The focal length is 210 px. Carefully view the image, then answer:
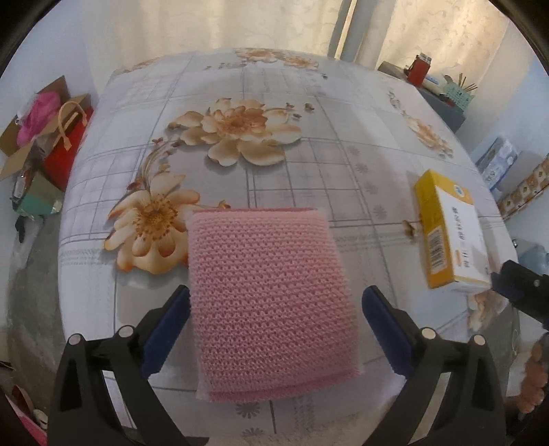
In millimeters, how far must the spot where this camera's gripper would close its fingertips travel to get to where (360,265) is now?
62

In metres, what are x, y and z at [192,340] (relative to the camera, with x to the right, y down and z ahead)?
(-0.047, 0.063, 0.103)

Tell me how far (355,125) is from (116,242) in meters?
0.269

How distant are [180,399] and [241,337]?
65 millimetres

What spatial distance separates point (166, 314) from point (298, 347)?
6.1cm

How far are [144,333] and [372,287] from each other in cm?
10.8

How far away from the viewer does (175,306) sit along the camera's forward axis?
8.6 centimetres

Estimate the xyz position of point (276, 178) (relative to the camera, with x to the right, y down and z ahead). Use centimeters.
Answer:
(0.1, -4.1, 16.3)

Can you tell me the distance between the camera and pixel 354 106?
24.3 cm

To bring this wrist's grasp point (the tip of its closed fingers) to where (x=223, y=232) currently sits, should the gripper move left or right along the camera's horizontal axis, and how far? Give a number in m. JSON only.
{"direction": "left", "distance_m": 0.026}

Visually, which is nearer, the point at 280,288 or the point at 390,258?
the point at 280,288

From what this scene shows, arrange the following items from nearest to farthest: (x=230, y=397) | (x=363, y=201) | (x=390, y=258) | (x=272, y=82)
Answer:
(x=230, y=397) → (x=390, y=258) → (x=363, y=201) → (x=272, y=82)

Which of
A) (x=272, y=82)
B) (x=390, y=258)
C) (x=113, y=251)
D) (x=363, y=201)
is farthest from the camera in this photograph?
(x=272, y=82)

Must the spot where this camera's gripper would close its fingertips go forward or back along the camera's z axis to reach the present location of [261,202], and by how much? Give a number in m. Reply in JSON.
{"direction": "forward", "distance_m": 0.021}

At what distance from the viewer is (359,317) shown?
0.121 metres

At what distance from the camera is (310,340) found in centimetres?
8.7

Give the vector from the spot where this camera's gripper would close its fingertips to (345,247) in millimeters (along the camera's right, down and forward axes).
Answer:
(50, -23, 13)

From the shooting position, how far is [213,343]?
80mm

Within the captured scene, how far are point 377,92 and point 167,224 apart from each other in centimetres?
39.3

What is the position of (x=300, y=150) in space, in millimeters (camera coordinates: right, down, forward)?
(23, -74, 182)

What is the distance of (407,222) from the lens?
0.163 meters

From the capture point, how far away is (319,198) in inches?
6.29

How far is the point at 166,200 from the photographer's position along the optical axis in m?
0.142

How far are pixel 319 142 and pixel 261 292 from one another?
0.160 metres

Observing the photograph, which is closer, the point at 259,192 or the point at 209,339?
the point at 209,339

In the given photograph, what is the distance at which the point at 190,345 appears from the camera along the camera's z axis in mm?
102

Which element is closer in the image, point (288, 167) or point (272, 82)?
point (288, 167)
